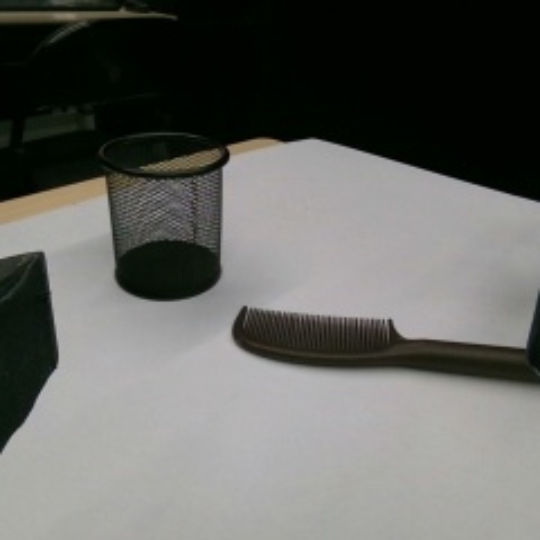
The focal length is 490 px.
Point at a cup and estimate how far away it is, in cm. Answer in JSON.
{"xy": [156, 210], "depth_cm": 32.0}
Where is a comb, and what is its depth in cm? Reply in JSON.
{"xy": [298, 338], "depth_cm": 32.0}
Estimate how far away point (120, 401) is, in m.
0.271
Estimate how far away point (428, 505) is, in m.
0.225
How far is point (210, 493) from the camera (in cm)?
22.5
